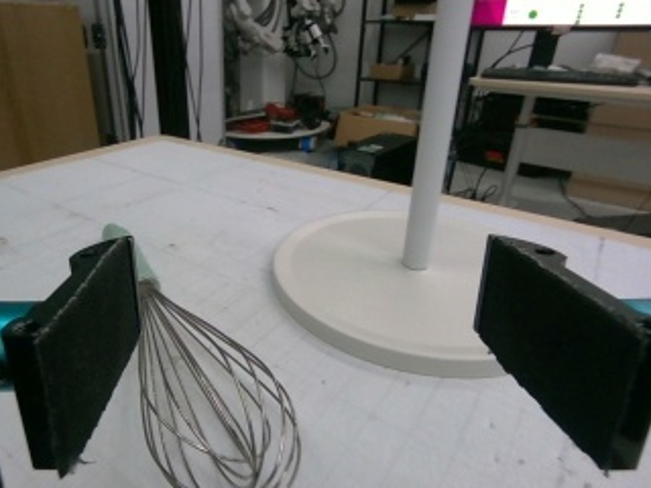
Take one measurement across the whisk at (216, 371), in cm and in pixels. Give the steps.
True size ≈ 7.0 cm
Edge pixels: (139, 371), (269, 371)
Size in the image = 269 - 139 = 130 px
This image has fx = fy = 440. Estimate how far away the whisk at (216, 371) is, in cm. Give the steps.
Depth = focal length · true size / size in the image = 440 · 7.0 / 130 = 23.7 cm
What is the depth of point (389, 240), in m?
0.362
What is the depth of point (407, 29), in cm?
301.2
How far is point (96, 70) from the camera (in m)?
2.093
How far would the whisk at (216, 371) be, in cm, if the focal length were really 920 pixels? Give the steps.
Depth = focal length · true size / size in the image = 920 · 7.0 / 130 = 49.5 cm
